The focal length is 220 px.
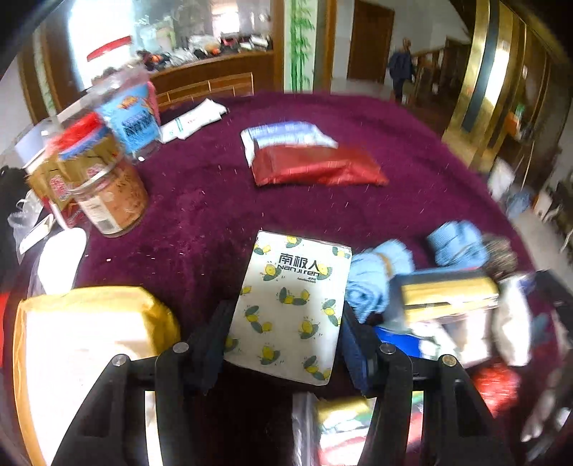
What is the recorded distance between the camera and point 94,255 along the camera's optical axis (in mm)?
187

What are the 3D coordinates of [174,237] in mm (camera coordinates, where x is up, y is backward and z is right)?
(9, -195, -105)

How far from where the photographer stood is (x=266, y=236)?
0.405ft

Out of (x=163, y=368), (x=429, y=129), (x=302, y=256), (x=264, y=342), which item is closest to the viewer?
(x=163, y=368)

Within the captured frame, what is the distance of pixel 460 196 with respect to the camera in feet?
0.769

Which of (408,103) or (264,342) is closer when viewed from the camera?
(264,342)

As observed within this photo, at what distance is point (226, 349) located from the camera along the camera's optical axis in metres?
0.094

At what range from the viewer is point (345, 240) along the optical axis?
0.194 meters

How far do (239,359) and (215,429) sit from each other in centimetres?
7.6

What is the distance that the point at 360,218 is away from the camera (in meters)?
0.209

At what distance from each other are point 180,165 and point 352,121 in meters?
0.303

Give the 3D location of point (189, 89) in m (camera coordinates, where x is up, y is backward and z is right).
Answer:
(0.705, -0.735, -0.418)

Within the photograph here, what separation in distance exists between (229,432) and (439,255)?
8.95 inches

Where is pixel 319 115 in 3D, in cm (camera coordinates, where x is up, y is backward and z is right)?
(23.9, -34.6, 6.6)

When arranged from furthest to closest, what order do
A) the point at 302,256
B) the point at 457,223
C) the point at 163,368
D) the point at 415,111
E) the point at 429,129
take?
the point at 415,111, the point at 429,129, the point at 457,223, the point at 302,256, the point at 163,368

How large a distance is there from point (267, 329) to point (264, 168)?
0.172m

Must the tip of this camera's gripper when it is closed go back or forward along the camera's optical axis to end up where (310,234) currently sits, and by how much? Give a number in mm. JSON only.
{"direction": "forward", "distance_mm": 67}

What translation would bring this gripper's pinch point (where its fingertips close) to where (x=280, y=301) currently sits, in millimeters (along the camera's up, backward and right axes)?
(8, 24, -1)

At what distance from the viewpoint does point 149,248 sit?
0.190 m

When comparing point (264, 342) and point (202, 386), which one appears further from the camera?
point (264, 342)

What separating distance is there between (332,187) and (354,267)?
0.120m

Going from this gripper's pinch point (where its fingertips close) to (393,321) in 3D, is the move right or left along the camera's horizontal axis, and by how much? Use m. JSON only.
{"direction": "right", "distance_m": 0.074}

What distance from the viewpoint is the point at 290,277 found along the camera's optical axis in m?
0.113

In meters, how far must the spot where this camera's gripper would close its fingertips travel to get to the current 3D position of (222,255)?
0.080

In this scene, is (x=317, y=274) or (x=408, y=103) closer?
(x=317, y=274)

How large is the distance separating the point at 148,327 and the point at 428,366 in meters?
0.146

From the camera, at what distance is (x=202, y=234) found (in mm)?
197
